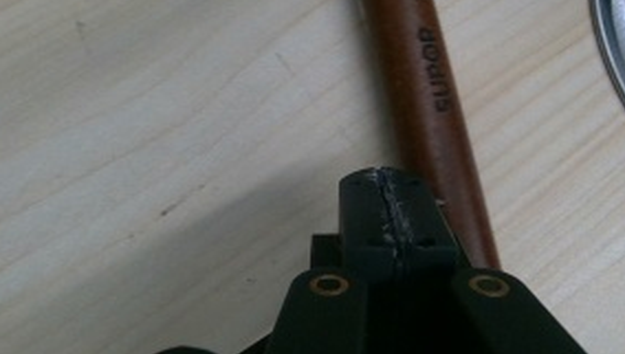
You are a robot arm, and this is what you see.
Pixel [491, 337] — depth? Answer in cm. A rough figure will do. Roughly 6 centimetres from the viewpoint.
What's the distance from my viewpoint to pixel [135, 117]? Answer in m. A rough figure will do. Approximately 0.12 metres.
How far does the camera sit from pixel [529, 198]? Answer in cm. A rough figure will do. Looks like 13 centimetres.
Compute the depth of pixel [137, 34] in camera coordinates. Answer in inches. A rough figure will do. It's about 5 inches away.
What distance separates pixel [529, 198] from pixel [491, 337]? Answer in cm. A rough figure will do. Just about 8 centimetres.
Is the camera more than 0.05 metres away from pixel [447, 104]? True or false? true
